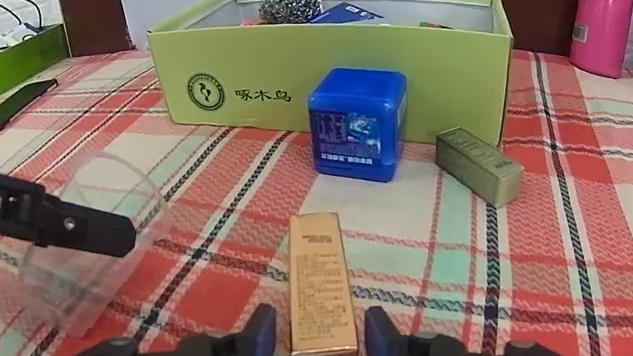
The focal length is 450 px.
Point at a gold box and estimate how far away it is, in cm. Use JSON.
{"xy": [321, 286], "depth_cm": 15.5}
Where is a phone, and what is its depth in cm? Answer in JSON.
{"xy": [12, 107], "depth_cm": 48.6}
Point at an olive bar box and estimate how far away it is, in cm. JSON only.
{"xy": [479, 167], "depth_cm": 25.3}
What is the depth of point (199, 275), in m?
0.23
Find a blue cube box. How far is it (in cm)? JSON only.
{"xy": [359, 125], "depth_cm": 26.2}
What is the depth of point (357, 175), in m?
0.28
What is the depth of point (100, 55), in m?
0.65
